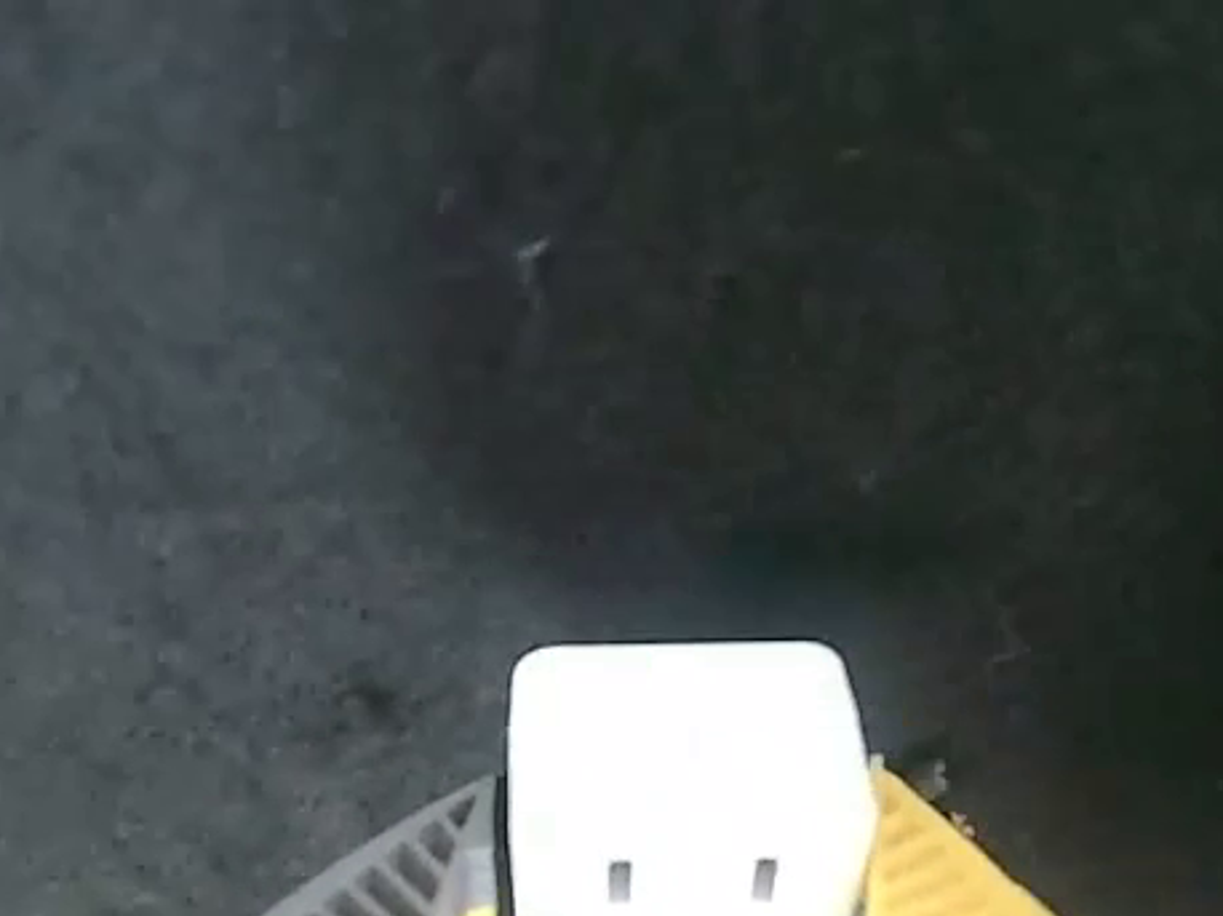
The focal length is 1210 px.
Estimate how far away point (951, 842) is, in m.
0.11
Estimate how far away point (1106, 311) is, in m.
0.12
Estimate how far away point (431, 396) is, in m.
0.13
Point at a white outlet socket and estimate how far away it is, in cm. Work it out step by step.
Location: (682, 893)
Edge pixels: (511, 865), (863, 865)
Size in pixels = 863 − 511 = 352 px
Physical size ≈ 3.1 cm
Distance from the camera = focal length × physical size ÷ size in pixels = 1210 × 3.1 ÷ 352 = 10.7 cm
